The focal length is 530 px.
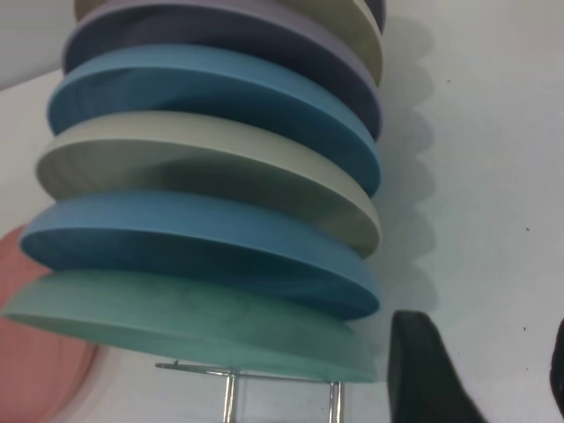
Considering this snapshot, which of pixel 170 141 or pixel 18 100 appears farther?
pixel 18 100

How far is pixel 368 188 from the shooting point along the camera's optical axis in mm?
317

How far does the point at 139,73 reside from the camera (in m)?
0.247

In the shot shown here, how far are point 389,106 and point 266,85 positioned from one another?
19.2 centimetres

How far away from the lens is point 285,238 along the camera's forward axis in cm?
22.8

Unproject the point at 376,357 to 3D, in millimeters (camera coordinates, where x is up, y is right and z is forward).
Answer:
(-94, 66, 356)

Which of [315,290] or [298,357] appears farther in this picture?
[315,290]

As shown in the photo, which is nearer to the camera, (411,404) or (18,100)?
(411,404)

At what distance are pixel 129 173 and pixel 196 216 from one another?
65 millimetres

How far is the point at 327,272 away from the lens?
241 mm

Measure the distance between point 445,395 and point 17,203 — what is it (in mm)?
608

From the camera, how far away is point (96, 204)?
231 millimetres

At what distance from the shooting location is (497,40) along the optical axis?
0.381m

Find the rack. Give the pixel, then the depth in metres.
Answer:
(231, 397), 0.399 metres

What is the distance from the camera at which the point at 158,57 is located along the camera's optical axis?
0.242 m

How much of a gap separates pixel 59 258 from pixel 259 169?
4.73 inches

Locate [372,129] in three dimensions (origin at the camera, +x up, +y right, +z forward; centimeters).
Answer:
(5.0, 5.5, 31.3)

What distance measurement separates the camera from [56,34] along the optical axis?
583 mm
